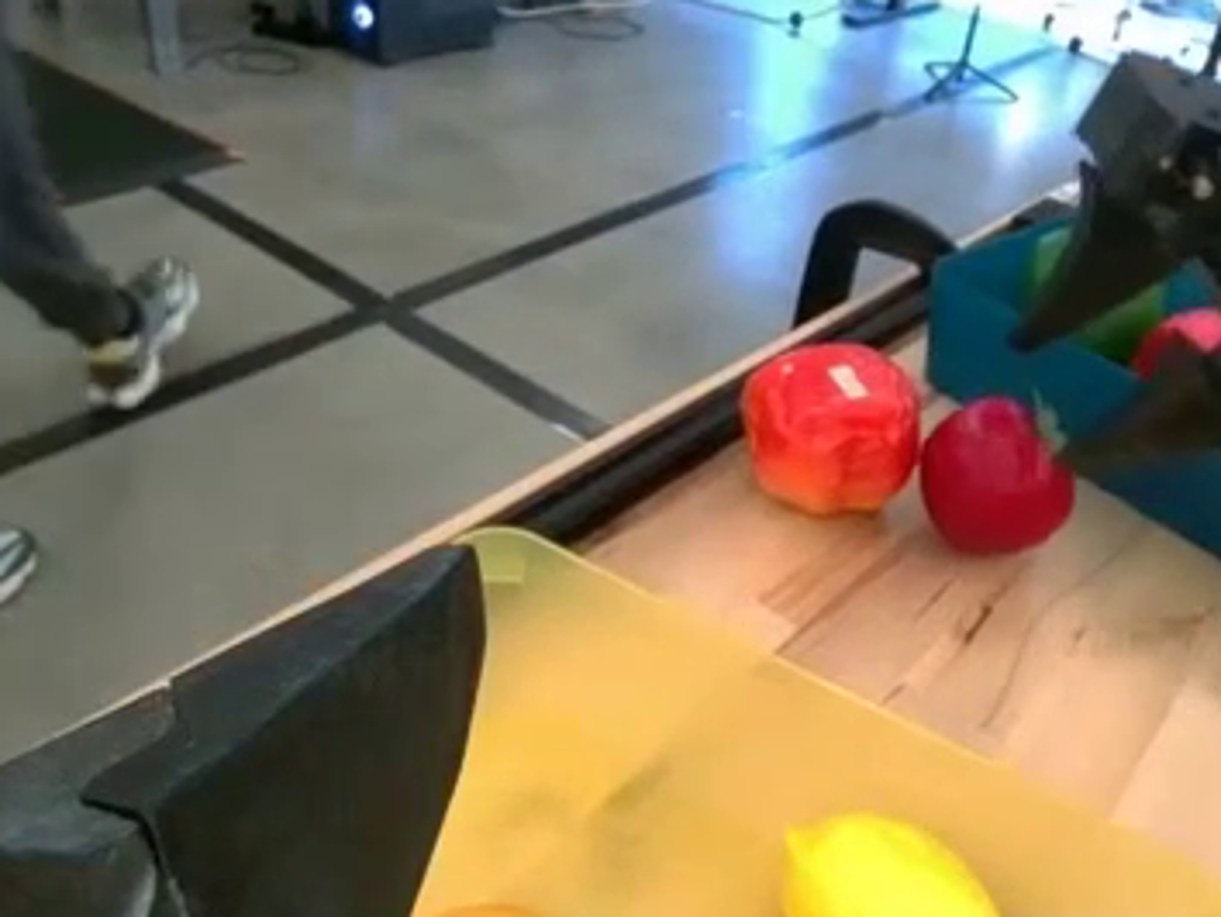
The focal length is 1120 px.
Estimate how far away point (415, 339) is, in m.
2.113
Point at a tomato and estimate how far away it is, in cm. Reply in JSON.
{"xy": [995, 477], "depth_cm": 45.8}
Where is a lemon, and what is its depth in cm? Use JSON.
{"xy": [888, 901], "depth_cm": 29.8}
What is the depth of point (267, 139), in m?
2.779
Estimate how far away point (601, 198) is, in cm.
281.7
